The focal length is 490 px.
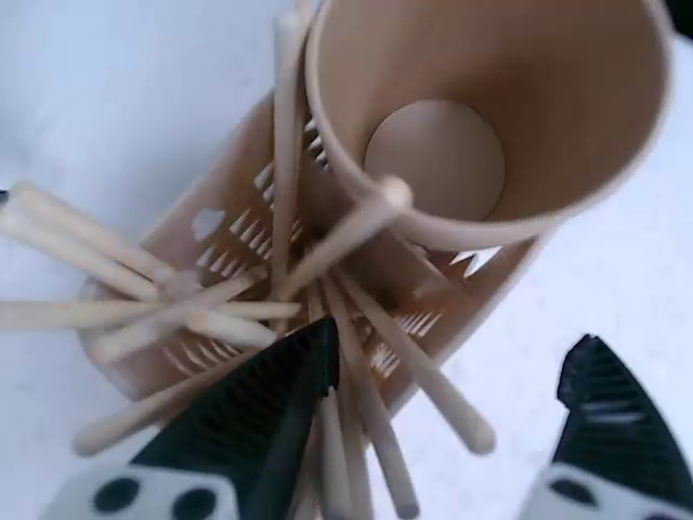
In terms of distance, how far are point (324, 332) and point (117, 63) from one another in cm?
23.2

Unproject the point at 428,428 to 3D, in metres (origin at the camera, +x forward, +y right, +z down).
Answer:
(0.260, 0.037, 0.089)

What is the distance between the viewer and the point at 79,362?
0.834 feet

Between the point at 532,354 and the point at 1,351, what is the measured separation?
281mm

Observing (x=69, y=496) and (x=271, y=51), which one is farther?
(x=271, y=51)

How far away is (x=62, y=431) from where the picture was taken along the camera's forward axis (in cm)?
25.0

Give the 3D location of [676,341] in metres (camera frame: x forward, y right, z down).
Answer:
(0.277, 0.180, 0.046)

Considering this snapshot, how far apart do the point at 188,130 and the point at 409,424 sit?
0.656 feet

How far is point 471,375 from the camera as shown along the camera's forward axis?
0.27m

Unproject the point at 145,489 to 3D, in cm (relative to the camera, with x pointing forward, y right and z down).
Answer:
(7.3, -3.2, 3.4)

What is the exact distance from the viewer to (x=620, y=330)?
27.5cm

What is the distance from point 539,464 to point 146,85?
29.8 centimetres

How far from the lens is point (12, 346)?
0.25 m

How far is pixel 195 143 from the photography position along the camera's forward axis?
27.0 centimetres

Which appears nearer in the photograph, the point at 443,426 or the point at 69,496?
the point at 69,496

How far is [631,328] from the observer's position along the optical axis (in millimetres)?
275

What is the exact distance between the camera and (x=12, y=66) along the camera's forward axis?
0.885 feet

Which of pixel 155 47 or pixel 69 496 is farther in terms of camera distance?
pixel 155 47

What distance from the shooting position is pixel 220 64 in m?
0.28

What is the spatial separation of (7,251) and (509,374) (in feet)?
0.91
